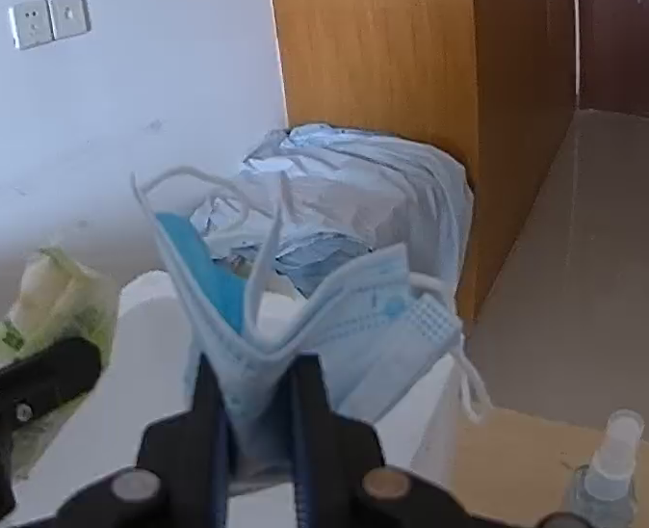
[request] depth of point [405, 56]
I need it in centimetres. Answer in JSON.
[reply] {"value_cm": 147.2}
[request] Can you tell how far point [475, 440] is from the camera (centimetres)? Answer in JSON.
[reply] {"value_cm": 39.3}
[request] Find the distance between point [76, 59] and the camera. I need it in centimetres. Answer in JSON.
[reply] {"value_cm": 105.3}
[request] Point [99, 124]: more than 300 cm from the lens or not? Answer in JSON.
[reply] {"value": false}
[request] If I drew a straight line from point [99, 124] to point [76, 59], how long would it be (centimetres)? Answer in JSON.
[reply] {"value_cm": 15.0}
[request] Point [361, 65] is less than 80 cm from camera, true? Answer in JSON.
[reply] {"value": false}
